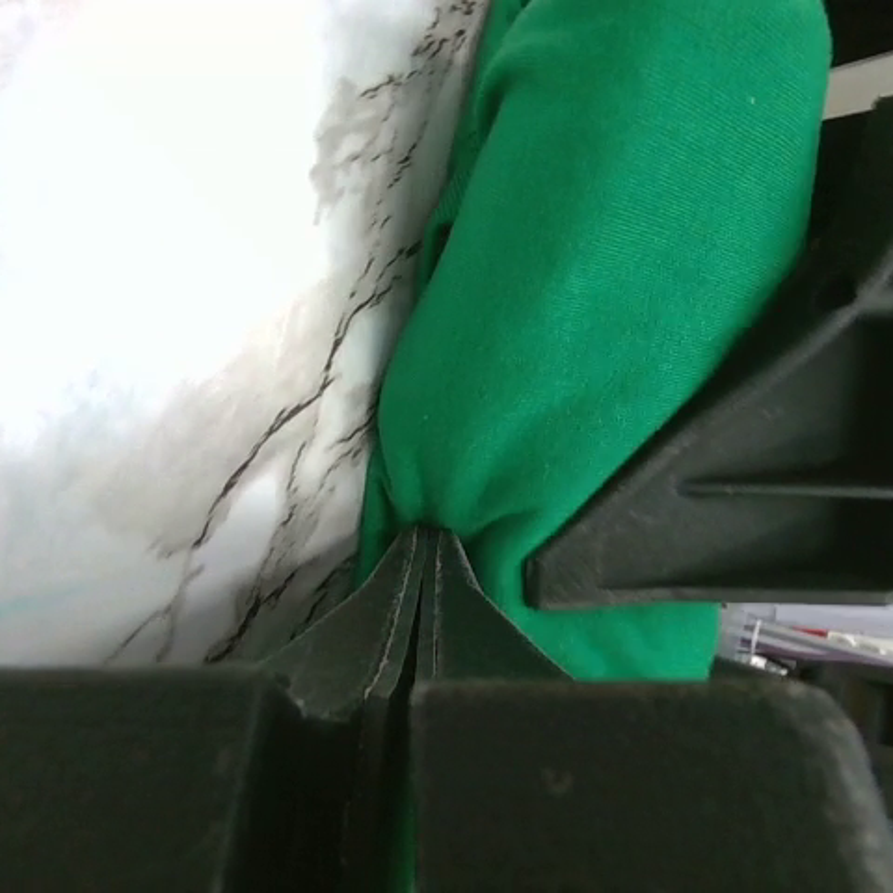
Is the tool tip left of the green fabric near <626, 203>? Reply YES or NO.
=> YES
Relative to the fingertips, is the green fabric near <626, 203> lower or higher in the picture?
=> The green fabric near <626, 203> is higher in the picture.
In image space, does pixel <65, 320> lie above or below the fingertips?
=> In the photo, pixel <65, 320> is above the fingertips.
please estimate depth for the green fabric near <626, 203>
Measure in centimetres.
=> The estimated depth of the green fabric near <626, 203> from the camera is 11.8 centimetres.
